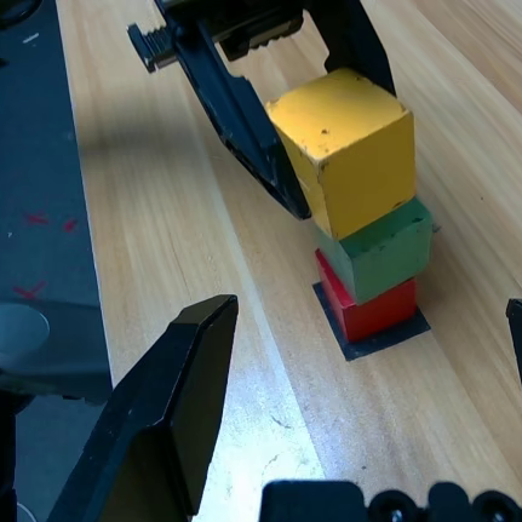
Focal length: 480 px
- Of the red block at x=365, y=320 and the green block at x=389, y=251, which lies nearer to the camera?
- Looks like the green block.
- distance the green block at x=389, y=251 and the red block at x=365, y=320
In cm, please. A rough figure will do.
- roughly 5 cm
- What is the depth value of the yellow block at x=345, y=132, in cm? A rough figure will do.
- About 16 cm from the camera.
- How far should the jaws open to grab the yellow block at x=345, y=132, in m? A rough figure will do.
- It's about 0.04 m across.
